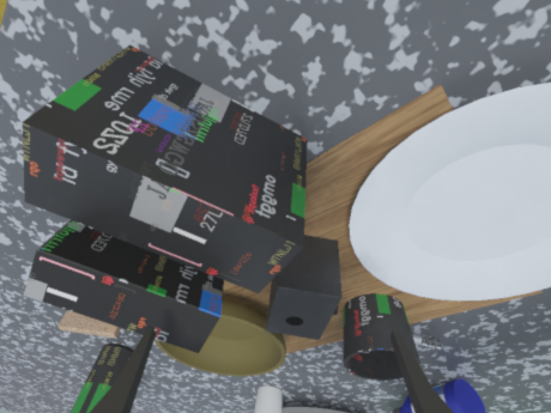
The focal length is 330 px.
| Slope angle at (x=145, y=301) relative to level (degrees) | 20 |
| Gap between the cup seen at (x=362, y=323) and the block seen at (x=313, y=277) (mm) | 34 |
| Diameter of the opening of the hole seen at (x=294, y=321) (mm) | 14 |
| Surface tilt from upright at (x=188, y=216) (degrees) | 90 |
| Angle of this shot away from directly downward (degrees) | 42 |
